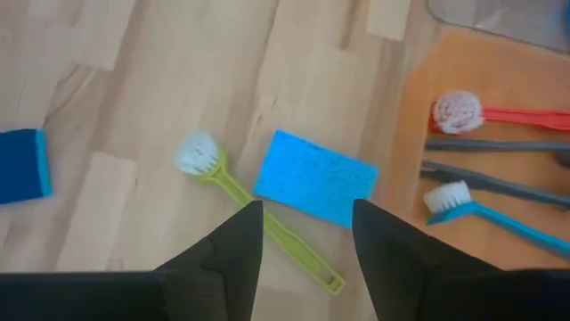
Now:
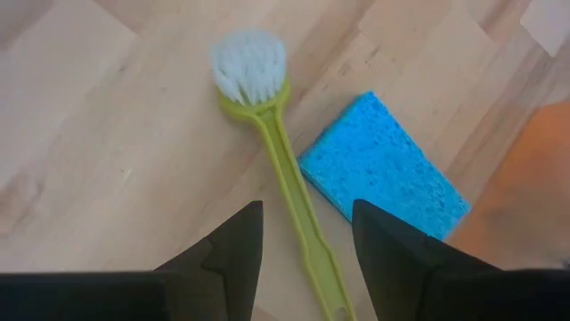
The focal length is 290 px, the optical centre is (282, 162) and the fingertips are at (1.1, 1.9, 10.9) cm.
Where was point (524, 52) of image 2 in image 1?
[378, 49]
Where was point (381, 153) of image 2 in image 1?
[301, 163]
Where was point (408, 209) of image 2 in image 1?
[334, 187]
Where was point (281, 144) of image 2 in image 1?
[234, 187]
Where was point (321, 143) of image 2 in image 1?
[260, 173]
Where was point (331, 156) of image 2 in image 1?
[269, 178]
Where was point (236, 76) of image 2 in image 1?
[190, 163]
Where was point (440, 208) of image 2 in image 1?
[357, 178]
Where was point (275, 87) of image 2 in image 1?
[214, 158]
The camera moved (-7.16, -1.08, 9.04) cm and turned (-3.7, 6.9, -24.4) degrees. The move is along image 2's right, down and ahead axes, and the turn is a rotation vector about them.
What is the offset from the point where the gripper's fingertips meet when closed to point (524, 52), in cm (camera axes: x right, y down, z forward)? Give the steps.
Match in image 1: (378, 49)
Lens distortion: small
Without the rotation = (378, 49) rotated by (3.7, -6.9, 24.4) degrees = (384, 75)
Parallax in x = 384 - 524 = -140 px
Pixels from centre = 384 - 282 = 102 px
Depth = (focal length × move right - pixels from centre × move ahead) / parallax = (290 × (-7.16) - 102 × 9.04) / (-140) = (-2076.4 - 922.08) / (-140) = -2998.48 / (-140) = 21.4 cm
Right of the camera ≈ 18.1 cm
Down from the camera ≈ -8.2 cm
From the fingertips = (right, down, depth) - fingertips = (18.1, -8.2, 21.4) - (1.1, 1.9, 10.9) = (17.0, -10.1, 10.5) cm
Would closing now pinch that exact spot? no
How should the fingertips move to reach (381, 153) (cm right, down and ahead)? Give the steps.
Match in image 1: (301, 163)
Lens distortion: small
Without the rotation = (301, 163) rotated by (3.7, -6.9, 24.4) degrees = (269, 145)
Parallax in x = 269 - 381 = -112 px
Pixels from centre = 269 - 282 = -13 px
Depth = (focal length × move right - pixels from centre × move ahead) / parallax = (290 × (-7.16) - (-13) × 9.04) / (-112) = (-2076.4 - (-117.52)) / (-112) = -1958.88 / (-112) = 17.5 cm
Right of the camera = (x - centre x) × depth / focal length = (381 - 282) × 17.5 / 290 = 6.0 cm
Down from the camera = (y - centre y) × depth / focal length = (153 - 162) × 17.5 / 290 = -0.5 cm
From the fingertips = (right, down, depth) - fingertips = (6.0, -0.5, 17.5) - (1.1, 1.9, 10.9) = (4.9, -2.4, 6.6) cm
Would closing now pinch that exact spot? no
